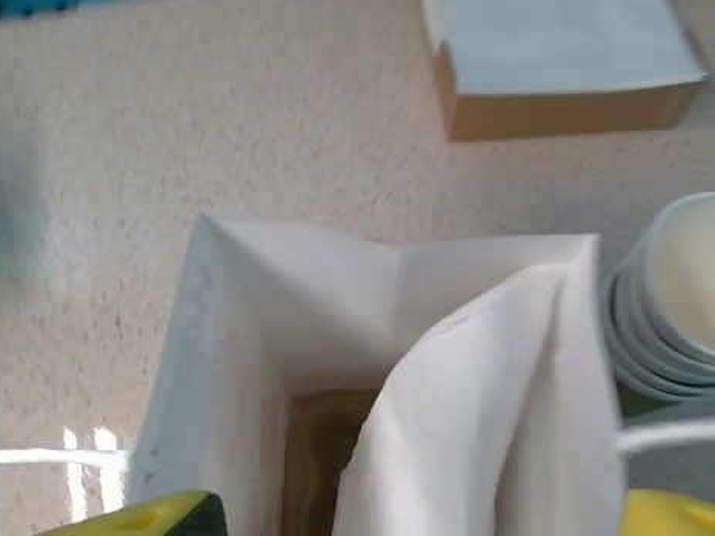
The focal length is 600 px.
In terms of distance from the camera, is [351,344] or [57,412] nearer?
[351,344]

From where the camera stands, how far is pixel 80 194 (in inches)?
19.26

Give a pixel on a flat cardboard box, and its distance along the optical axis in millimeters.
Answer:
(562, 91), 457 millimeters

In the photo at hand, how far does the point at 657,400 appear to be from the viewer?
0.32 metres

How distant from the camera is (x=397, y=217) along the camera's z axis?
0.48m

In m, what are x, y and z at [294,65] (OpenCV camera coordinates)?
(-0.055, -0.180, 0.549)

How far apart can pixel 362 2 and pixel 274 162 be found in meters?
0.20

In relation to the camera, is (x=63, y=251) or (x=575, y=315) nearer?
(x=575, y=315)

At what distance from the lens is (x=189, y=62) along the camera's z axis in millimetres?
551

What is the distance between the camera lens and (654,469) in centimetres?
38.6

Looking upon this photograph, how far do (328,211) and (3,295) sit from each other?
0.24 m

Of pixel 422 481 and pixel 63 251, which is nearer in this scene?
pixel 422 481

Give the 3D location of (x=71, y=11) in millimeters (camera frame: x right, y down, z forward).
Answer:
(-259, -233, 579)

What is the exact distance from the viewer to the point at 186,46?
55.9 cm

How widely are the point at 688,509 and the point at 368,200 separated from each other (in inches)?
16.49

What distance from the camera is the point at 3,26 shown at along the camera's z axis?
1.870 feet

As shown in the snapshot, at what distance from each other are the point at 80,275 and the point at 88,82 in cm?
18.7

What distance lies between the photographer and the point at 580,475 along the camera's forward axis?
16.1 centimetres
